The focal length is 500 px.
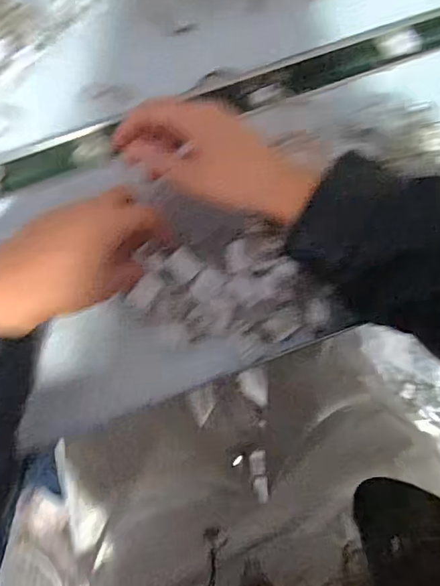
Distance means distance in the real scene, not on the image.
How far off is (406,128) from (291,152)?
0.10 meters

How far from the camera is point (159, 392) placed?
396 millimetres

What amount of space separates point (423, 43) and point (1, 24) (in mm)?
406

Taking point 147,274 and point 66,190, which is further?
point 66,190

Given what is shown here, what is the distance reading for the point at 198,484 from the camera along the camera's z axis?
531 mm

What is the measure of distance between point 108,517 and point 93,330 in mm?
232

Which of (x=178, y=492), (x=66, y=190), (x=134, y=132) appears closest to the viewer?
(x=134, y=132)

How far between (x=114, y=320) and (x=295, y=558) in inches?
10.43

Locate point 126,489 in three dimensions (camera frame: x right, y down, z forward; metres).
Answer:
(-0.095, 0.198, 0.530)

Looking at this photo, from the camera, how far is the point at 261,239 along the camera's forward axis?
1.275ft

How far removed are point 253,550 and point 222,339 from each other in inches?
8.56

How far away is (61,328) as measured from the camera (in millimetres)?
402

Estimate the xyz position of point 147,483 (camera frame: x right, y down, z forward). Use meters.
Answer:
(-0.074, 0.192, 0.529)

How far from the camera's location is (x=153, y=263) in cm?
40.1

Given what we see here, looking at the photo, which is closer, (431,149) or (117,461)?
(431,149)

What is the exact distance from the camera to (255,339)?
38.6 centimetres

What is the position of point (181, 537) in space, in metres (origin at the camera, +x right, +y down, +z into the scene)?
(-0.037, 0.236, 0.510)

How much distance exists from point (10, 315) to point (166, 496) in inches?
12.05

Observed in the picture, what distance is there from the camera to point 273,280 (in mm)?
383

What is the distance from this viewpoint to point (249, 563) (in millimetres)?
467

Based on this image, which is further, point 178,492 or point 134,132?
point 178,492

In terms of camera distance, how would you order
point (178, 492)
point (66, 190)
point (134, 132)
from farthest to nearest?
point (178, 492), point (66, 190), point (134, 132)

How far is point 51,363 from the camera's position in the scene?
39.9cm
